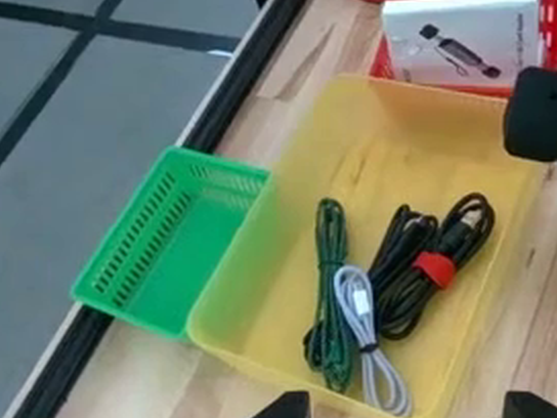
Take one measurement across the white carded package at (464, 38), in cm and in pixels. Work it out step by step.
True span ~ 11.7 cm
Edge pixels: (388, 42), (539, 36)
Span in pixels = sqrt((539 - 388)**2 + (42 - 36)**2) = 151 px
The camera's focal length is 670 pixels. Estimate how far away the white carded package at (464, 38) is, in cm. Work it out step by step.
Depth = focal length * true span / span in pixels = 670 * 11.7 / 151 = 51.9 cm
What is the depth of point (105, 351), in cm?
54.5
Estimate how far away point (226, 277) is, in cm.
48.5
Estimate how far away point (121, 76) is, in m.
2.032
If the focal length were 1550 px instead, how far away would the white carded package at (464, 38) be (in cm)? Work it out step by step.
Depth = focal length * true span / span in pixels = 1550 * 11.7 / 151 = 120.1 cm
